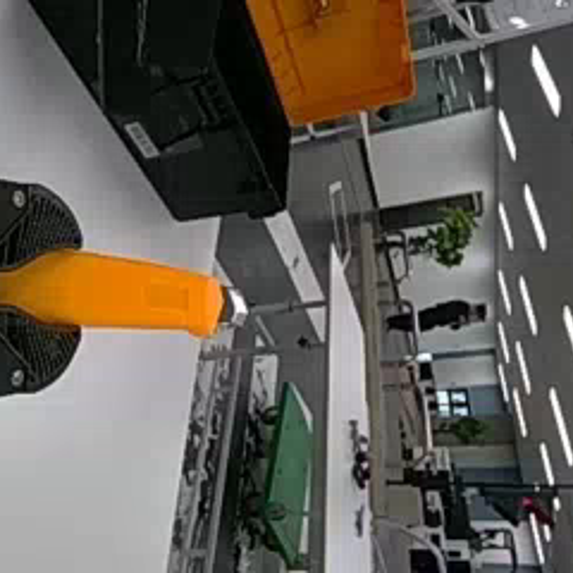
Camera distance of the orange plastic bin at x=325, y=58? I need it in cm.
70.1

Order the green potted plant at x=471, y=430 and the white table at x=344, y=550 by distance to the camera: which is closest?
white table

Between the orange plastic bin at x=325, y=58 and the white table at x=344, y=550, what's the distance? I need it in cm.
120.1

